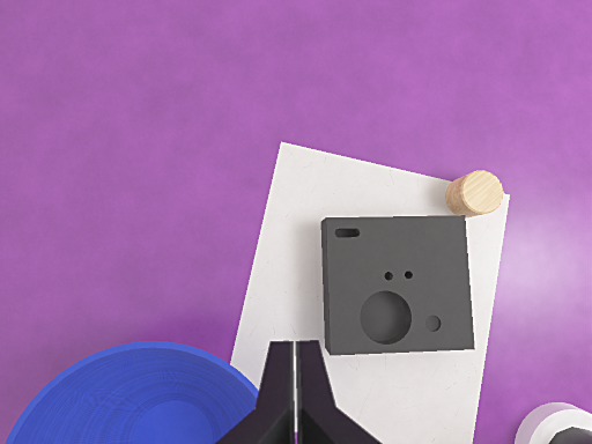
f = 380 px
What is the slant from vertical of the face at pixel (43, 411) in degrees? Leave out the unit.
25
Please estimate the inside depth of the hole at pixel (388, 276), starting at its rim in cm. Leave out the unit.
0.9
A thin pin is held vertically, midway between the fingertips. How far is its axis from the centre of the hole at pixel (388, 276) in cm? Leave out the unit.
9.8
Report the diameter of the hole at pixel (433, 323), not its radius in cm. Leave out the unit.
1.4
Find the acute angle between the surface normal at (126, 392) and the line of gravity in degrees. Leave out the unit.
44
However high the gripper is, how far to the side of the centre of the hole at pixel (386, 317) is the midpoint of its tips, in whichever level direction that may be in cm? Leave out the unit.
9.3
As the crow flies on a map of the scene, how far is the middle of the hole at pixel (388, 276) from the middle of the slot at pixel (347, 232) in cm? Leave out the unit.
5.2
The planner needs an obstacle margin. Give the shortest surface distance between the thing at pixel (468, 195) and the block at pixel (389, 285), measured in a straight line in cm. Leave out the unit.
0.7
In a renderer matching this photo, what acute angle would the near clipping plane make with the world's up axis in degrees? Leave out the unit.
83
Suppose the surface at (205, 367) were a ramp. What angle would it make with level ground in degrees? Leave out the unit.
56
